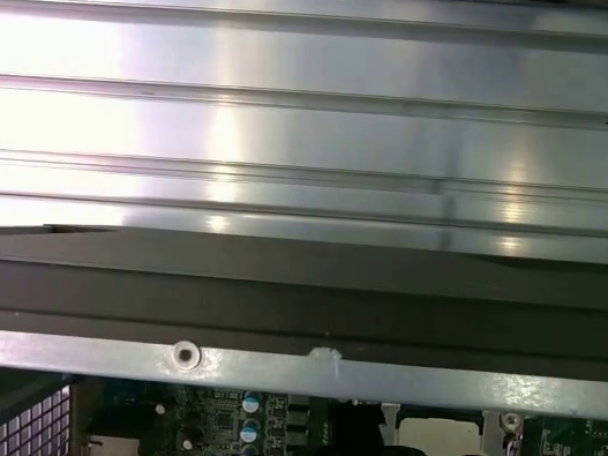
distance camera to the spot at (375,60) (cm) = 24.1
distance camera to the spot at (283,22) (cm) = 24.1
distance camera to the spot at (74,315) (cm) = 7.8
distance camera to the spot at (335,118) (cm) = 24.5
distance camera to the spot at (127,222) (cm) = 25.2
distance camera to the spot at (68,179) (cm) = 25.0
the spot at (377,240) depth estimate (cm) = 24.9
